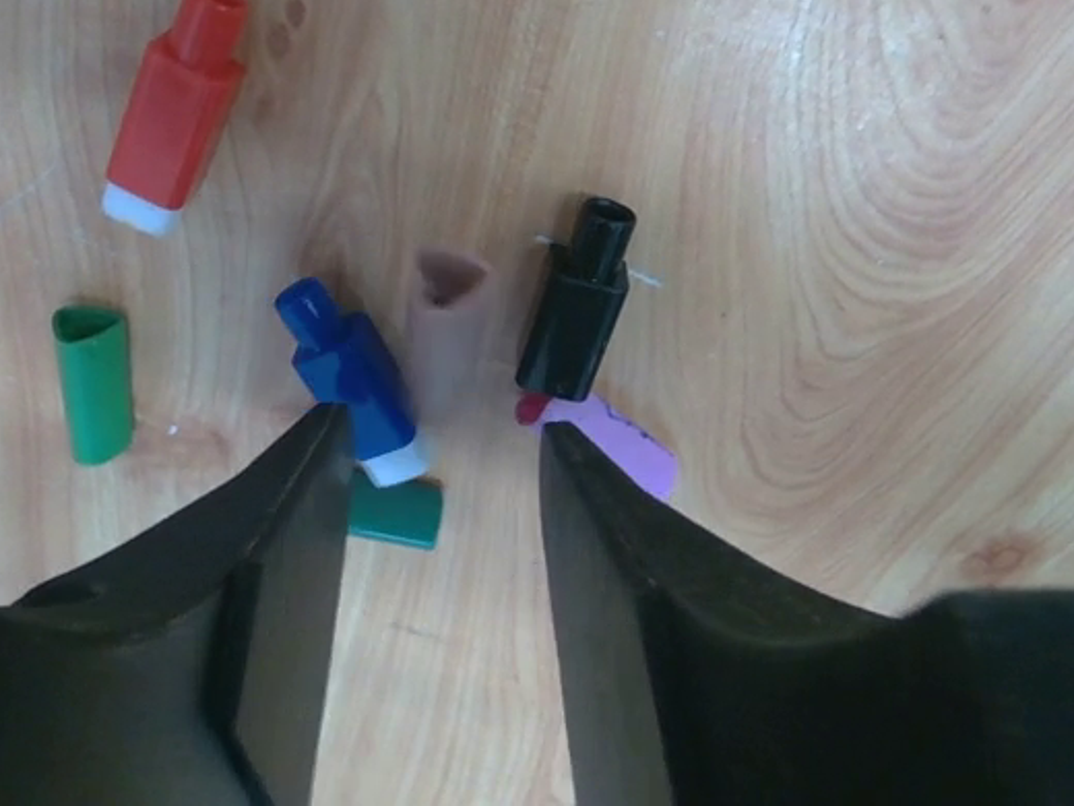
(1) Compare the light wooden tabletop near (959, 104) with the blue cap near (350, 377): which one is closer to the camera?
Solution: the light wooden tabletop
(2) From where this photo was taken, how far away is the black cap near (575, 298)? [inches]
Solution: 5.5 in
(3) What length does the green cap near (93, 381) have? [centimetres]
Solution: 3.1 cm
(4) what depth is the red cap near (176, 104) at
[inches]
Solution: 5.2 in
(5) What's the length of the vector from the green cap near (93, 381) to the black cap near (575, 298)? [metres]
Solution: 0.089 m
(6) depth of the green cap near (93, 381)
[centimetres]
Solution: 16.3 cm
